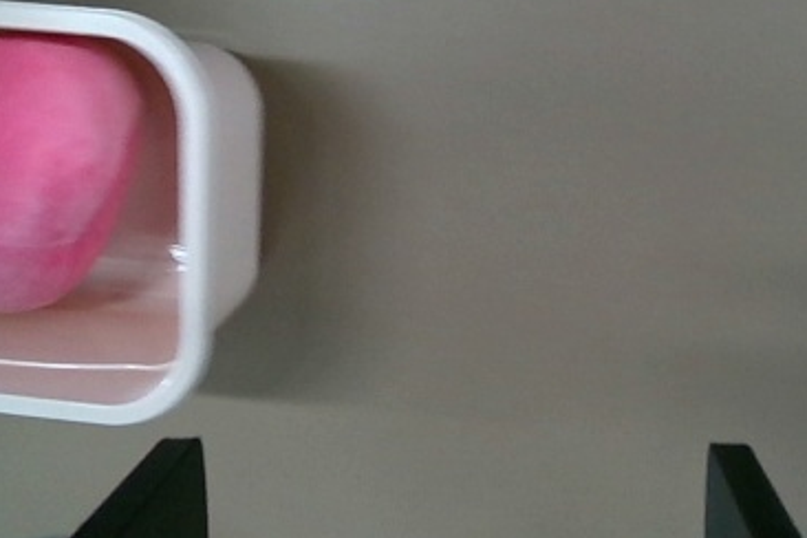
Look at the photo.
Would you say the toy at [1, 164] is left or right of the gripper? left
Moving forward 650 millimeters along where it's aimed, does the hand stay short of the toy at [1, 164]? no
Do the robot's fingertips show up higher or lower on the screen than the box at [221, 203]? lower
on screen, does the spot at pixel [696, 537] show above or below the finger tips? below
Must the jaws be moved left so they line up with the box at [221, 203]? yes
